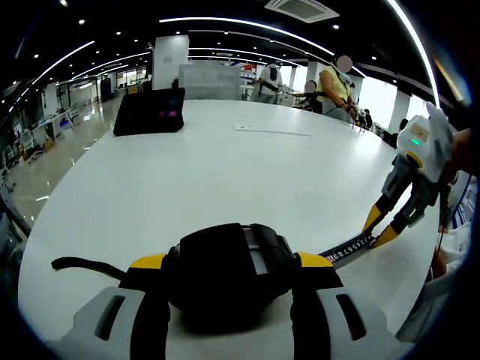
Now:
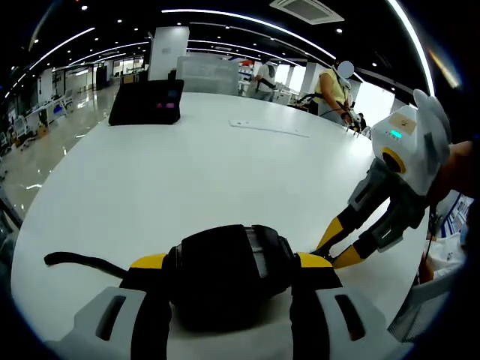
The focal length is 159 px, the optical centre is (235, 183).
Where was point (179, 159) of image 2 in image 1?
[183, 165]
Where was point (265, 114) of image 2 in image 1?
[268, 116]
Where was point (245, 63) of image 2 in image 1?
[247, 67]
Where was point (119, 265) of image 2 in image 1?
[122, 269]
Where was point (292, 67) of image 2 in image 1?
[293, 68]
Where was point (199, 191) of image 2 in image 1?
[202, 195]
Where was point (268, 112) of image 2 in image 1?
[272, 115]
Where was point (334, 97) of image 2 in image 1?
[336, 93]
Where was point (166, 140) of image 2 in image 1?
[169, 147]
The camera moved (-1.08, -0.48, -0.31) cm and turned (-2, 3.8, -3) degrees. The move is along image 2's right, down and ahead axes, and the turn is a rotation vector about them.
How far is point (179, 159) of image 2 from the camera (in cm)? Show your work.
Match in image 1: (183, 165)
Lens distortion: small
With the camera's turn undone = (183, 165) rotated by (2, -3.8, 3) degrees = (172, 156)
Shift in x = 172 - 179 = -7 px, too small to triangulate
Depth ~ 28.4 cm
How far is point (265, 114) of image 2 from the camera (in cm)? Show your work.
Match in image 1: (268, 116)
Lens distortion: too large to triangulate
Depth ~ 69.6 cm
